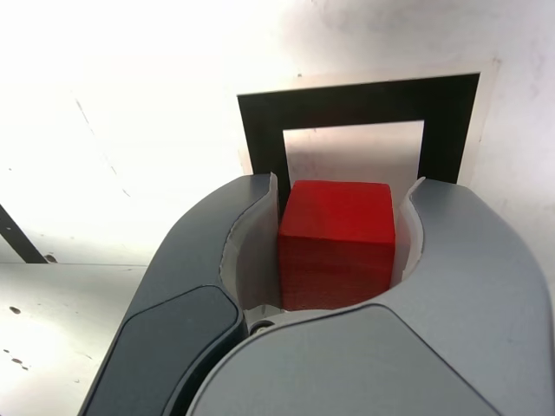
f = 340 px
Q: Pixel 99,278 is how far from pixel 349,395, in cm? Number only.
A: 24.7
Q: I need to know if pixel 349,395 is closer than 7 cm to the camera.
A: Yep.
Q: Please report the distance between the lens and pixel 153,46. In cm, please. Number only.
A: 14.0
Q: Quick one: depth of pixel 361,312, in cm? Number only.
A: 6.2
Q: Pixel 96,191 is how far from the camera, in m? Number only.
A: 0.196
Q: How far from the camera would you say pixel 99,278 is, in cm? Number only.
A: 25.0
